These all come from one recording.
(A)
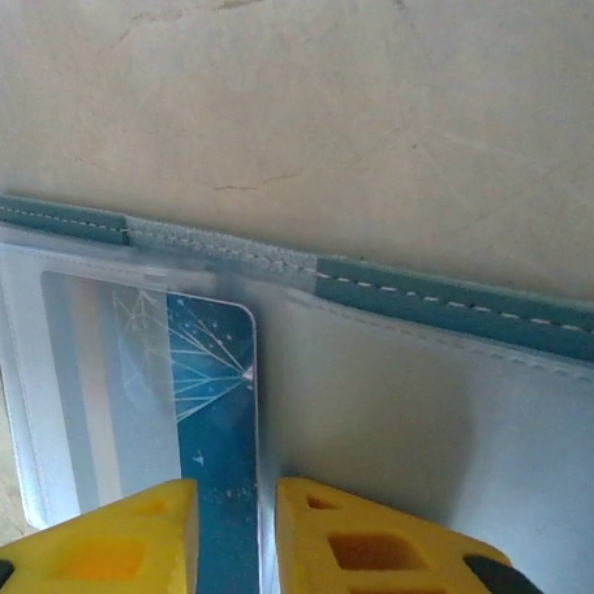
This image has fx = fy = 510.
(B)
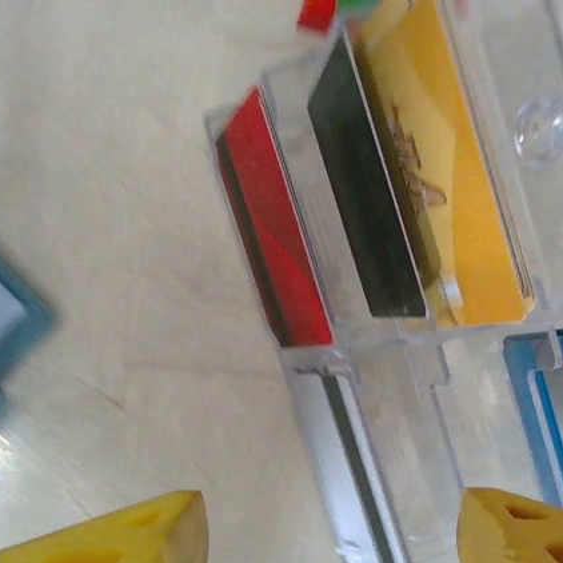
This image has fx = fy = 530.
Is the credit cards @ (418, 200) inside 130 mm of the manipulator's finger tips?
Yes
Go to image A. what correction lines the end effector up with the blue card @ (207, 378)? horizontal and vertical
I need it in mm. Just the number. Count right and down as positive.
(-5, -22)
